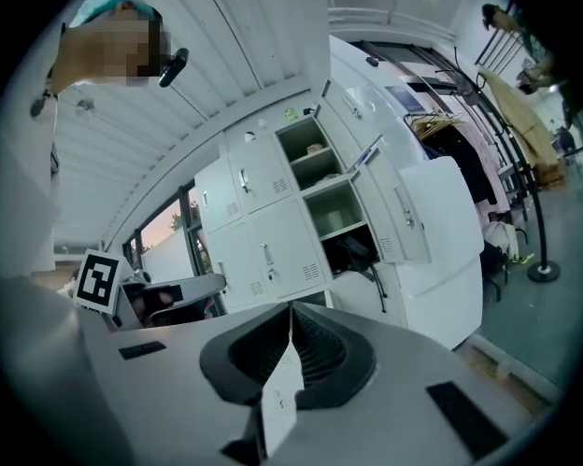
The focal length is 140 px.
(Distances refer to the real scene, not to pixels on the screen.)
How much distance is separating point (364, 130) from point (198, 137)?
5.977ft

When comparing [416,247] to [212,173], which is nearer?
[416,247]

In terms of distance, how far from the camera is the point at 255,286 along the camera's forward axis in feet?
2.23

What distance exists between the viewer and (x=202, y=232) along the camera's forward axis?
65.60 inches

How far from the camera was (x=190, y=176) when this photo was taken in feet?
5.52

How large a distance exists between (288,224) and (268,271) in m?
0.25

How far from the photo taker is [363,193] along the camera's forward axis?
579 mm

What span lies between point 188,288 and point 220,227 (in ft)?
2.20

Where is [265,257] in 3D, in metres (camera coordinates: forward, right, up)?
(0.681, -0.126, -0.119)

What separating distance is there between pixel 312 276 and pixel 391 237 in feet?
1.24

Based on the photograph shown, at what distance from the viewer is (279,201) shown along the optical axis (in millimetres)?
689

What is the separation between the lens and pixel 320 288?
62.0cm

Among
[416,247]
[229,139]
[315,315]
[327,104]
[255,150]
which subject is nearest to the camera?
[315,315]

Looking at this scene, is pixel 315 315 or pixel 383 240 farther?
pixel 383 240

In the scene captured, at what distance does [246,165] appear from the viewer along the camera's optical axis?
2.441ft

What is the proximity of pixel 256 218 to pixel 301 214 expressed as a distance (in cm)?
22.9

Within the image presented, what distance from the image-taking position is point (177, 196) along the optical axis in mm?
1809

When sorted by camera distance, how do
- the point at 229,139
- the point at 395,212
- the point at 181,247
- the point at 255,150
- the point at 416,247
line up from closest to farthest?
the point at 416,247 < the point at 395,212 < the point at 255,150 < the point at 229,139 < the point at 181,247

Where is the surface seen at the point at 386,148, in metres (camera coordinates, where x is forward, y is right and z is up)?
(0.386, 0.321, 0.285)

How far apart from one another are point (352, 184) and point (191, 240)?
6.258ft

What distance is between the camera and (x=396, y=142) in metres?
0.48

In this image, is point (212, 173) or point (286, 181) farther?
point (212, 173)

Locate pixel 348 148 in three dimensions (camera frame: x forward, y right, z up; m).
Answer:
(0.572, 0.265, 0.388)
